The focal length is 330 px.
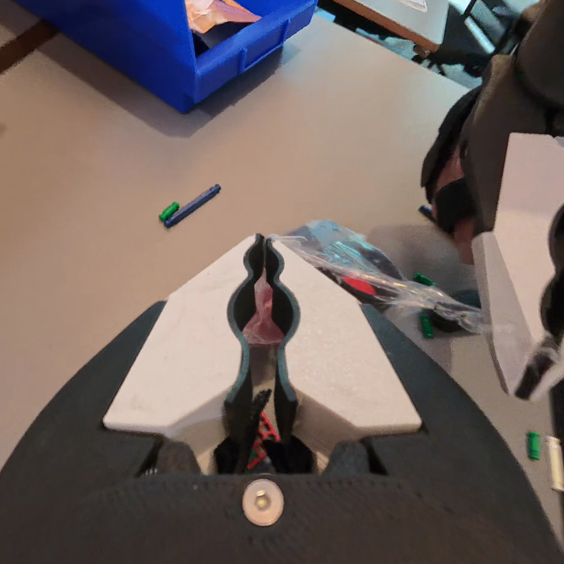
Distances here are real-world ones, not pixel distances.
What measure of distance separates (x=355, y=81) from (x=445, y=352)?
314 mm

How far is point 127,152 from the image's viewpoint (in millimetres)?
251

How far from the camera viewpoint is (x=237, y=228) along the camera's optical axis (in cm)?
25.1

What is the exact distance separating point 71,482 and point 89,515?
10 mm

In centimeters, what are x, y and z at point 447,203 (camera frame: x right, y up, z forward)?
(8.6, 4.1, 17.7)

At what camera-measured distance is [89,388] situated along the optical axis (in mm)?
69

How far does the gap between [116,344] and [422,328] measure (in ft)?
0.78

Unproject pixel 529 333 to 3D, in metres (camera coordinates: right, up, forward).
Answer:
(0.090, -0.019, 0.127)

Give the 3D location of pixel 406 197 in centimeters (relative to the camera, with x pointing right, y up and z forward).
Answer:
(11.9, 8.2, 32.2)

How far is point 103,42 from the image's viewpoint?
26.1 cm

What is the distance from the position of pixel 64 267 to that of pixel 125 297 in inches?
1.66

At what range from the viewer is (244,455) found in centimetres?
18.3

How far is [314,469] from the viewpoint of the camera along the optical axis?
195mm

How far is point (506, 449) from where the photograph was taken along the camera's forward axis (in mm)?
63

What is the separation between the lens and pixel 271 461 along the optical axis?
188 millimetres

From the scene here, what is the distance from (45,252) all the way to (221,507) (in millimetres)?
214

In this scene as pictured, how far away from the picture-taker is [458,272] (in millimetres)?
300
